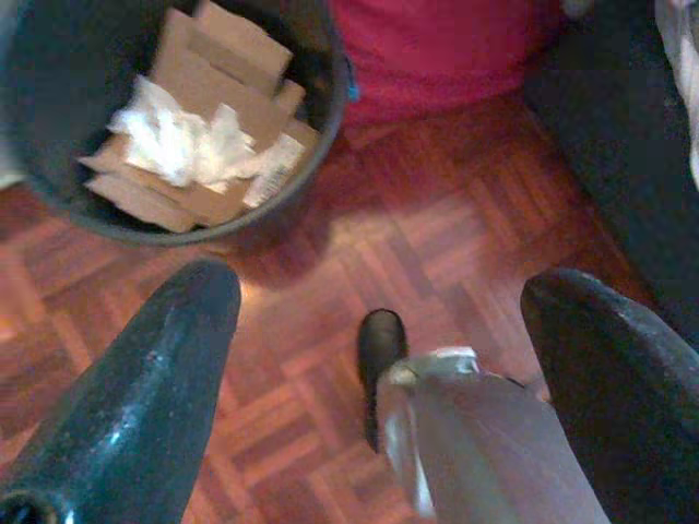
* **the spot at pixel (146, 69) depth estimate:** 50 cm
* **spatial distance the spot at pixel (438, 146) to the spot at pixel (248, 161):** 30 cm
* **the spot at pixel (248, 161)-the spot at pixel (438, 146) closer to camera:** the spot at pixel (248, 161)
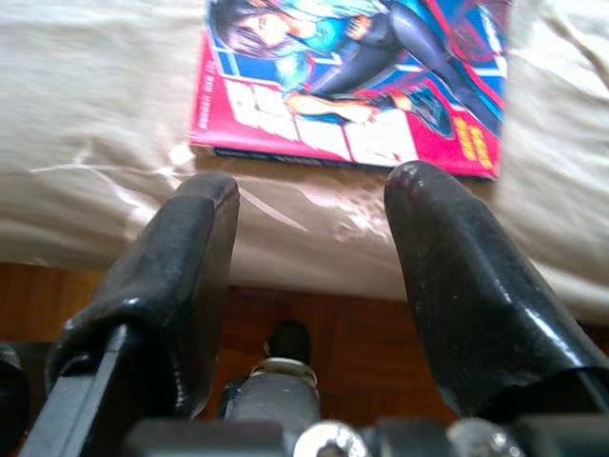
* **the book @ (352, 86) depth estimate:** 26 cm
* **spatial distance the spot at pixel (182, 21) to the book @ (352, 86):** 13 cm
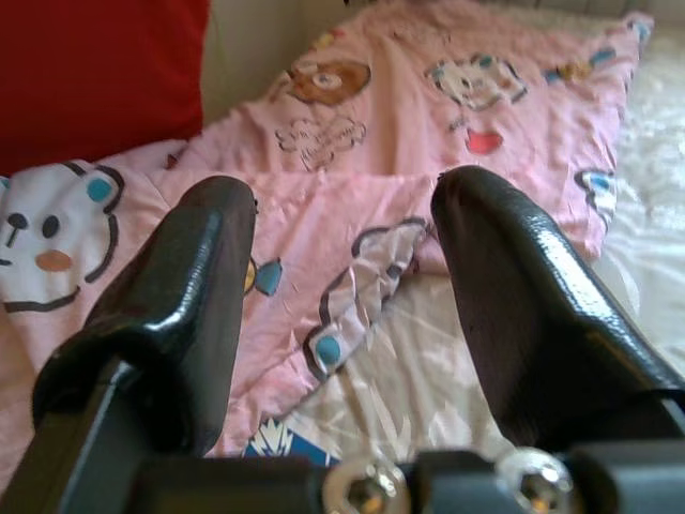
* **the book @ (280, 440) depth estimate:** 37 cm
* **spatial distance the book @ (280, 440) to the spot at pixel (5, 120):** 46 cm
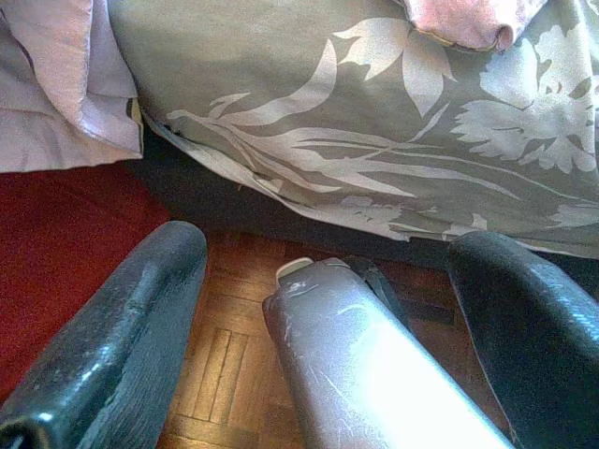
* **the silver robot limb @ (365, 365) depth estimate:** 15 cm
* **spatial distance the spot at pixel (36, 123) to the silver robot limb @ (365, 365):** 26 cm
